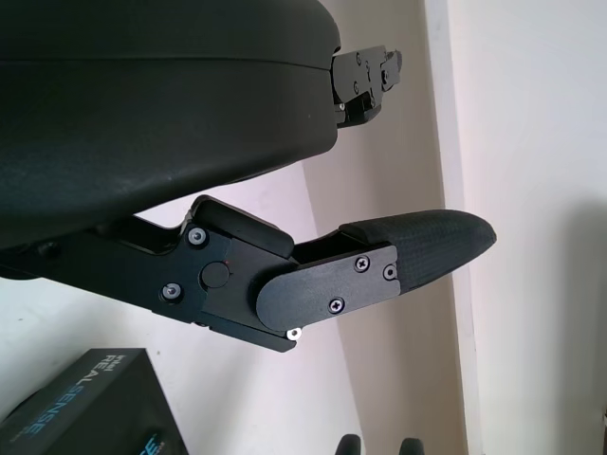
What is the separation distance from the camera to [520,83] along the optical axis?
0.408 metres

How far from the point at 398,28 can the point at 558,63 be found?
17.3 cm

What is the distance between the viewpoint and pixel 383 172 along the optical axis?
480mm

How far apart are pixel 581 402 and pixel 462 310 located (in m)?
0.274

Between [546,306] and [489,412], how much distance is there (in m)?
0.239

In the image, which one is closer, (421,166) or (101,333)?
(101,333)

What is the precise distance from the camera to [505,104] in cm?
42.1

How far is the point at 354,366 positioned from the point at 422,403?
0.140 meters

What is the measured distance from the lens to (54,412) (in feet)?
0.489

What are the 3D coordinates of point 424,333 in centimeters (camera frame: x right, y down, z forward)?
(19.0, 17.0, 57.8)

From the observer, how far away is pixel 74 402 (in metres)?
0.153

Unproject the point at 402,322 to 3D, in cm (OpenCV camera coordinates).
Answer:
(15.6, 15.4, 58.0)

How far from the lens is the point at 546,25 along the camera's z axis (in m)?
0.381

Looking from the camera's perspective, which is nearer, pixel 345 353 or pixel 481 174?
pixel 481 174

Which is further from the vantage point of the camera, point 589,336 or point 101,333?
point 589,336

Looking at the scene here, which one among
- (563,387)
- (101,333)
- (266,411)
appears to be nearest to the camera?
(101,333)

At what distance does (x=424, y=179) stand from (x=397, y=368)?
1.119 ft

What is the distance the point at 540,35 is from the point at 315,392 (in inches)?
20.03

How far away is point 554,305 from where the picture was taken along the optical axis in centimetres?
51.9

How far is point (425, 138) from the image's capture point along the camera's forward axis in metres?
0.446

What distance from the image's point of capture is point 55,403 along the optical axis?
0.154m

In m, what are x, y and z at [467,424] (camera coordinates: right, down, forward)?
(0.278, 0.339, 0.624)

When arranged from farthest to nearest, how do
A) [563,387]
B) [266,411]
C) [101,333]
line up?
[563,387] > [266,411] > [101,333]
